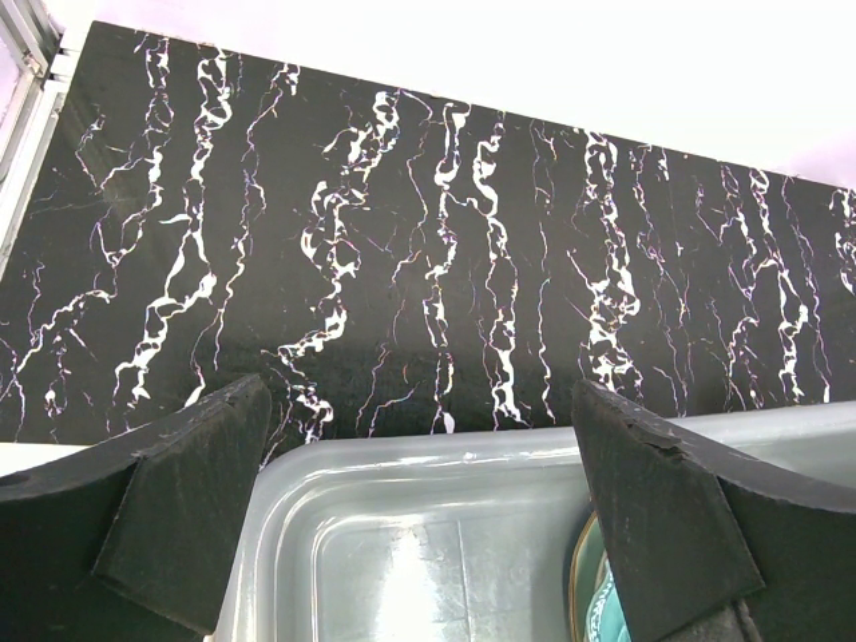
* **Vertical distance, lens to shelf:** 16.3 inches
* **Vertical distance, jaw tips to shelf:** 10.6 inches
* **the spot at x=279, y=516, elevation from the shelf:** 5.9 inches
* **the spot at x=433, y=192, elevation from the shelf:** 0.0 inches
